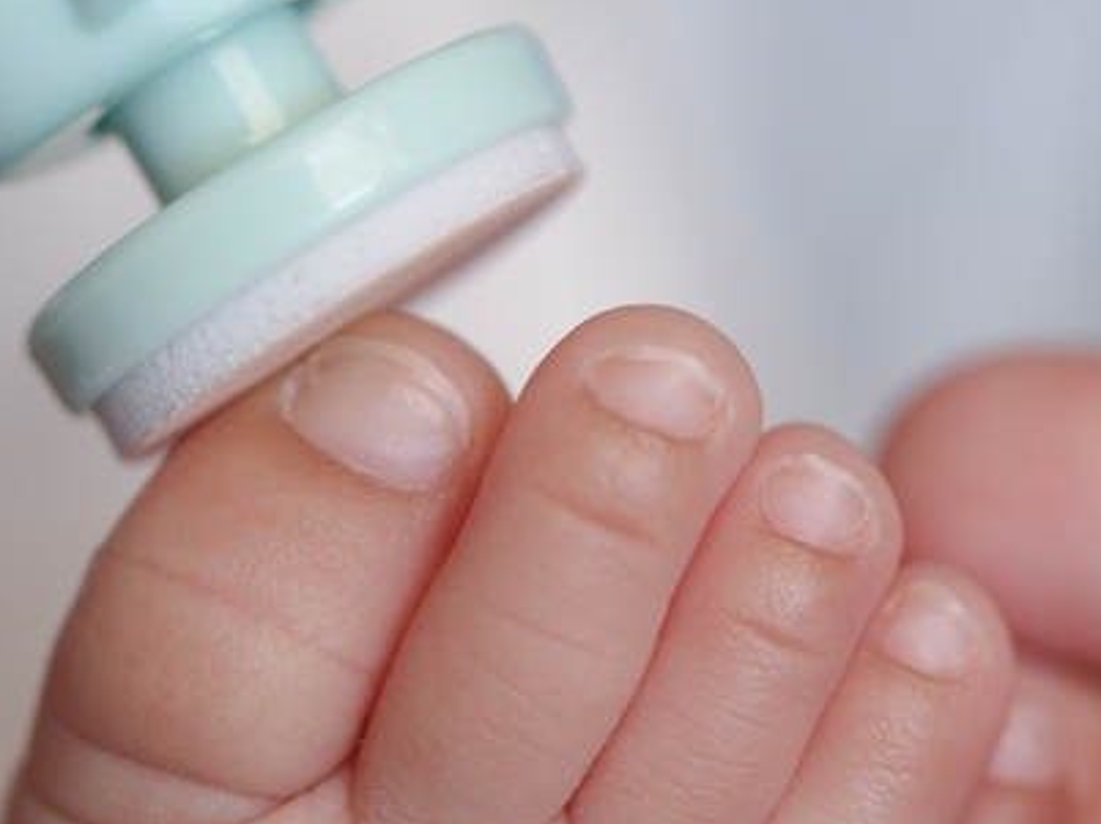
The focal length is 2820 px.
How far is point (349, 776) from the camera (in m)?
0.113
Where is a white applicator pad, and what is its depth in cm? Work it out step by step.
Pixel: (338, 286)
Edge pixels: (108, 428), (568, 143)
Apparent span = sqrt((568 - 108)**2 + (428 - 143)**2) = 541 px
Real span ~ 1.9 cm
Depth = focal length * real span / apparent span = 2820 * 1.9 / 541 = 9.9 cm
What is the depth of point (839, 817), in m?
0.114
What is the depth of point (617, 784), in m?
0.111
